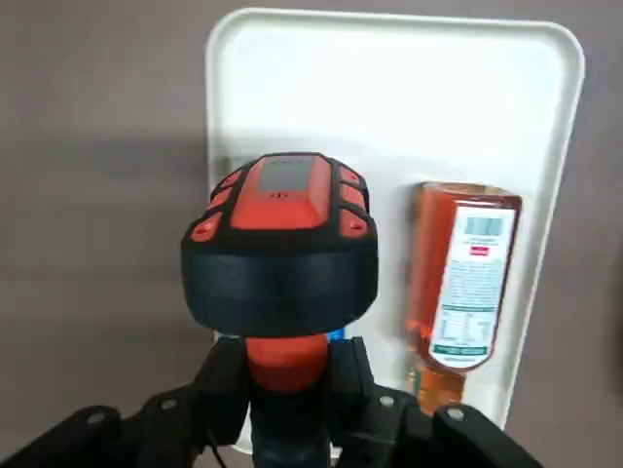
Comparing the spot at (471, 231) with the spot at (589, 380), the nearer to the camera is the spot at (471, 231).
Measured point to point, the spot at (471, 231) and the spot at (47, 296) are 351 millimetres apart.
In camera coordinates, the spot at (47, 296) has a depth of 327 millimetres.
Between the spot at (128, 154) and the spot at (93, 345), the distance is 178 millimetres.
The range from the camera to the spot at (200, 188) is 299 millimetres.
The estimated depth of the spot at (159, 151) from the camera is 291 millimetres.
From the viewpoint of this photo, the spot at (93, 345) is 339 millimetres away.
